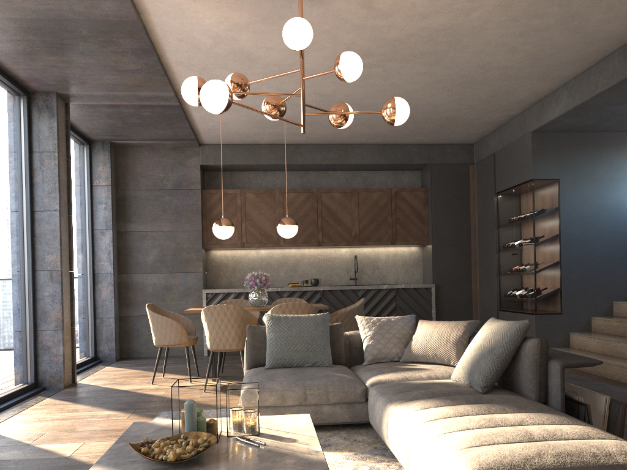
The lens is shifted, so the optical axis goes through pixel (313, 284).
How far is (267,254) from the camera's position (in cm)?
837

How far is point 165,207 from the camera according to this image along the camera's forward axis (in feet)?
25.4

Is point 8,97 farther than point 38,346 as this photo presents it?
No

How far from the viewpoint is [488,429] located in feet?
7.60

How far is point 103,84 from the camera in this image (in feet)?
17.3

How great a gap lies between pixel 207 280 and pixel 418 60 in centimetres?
464

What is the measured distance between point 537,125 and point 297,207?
341cm

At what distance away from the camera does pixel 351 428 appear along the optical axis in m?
3.71

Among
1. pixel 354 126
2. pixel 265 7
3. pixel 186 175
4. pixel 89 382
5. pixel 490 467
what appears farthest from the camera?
pixel 186 175

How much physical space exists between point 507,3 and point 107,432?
4.26 metres

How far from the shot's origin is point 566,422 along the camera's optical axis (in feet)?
7.97

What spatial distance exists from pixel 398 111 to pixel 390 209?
4594 millimetres

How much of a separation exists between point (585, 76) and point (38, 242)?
224 inches

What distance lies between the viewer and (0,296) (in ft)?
15.8

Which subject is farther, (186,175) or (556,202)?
(186,175)

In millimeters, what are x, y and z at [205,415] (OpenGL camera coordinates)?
(-480, -584, -2402)

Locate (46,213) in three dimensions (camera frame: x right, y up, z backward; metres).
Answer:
(-2.68, 0.72, -5.44)

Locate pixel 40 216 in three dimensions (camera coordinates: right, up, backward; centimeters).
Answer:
(-275, 68, -544)

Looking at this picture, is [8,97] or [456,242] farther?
[456,242]

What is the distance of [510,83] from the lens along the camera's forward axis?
18.6 feet

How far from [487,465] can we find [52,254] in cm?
487

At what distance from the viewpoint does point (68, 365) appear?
5.69 m

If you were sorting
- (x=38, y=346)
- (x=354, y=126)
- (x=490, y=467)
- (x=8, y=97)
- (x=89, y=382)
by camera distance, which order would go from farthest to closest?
(x=354, y=126), (x=89, y=382), (x=38, y=346), (x=8, y=97), (x=490, y=467)
